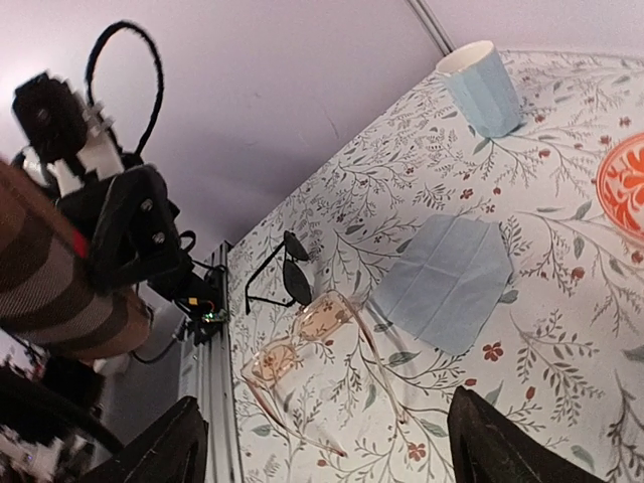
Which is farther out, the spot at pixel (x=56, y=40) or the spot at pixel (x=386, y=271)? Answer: The spot at pixel (x=56, y=40).
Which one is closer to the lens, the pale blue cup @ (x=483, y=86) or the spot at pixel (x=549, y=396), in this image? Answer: The spot at pixel (x=549, y=396).
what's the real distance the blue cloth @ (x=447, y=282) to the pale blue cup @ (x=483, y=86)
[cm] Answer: 22.5cm.
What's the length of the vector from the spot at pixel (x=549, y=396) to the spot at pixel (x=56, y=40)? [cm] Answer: 96.5cm.
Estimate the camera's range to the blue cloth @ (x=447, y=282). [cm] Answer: 31.1cm.
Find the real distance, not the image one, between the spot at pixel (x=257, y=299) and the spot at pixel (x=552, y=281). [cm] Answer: 41.5cm.
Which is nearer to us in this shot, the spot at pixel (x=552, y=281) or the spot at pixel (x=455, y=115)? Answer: The spot at pixel (x=552, y=281).
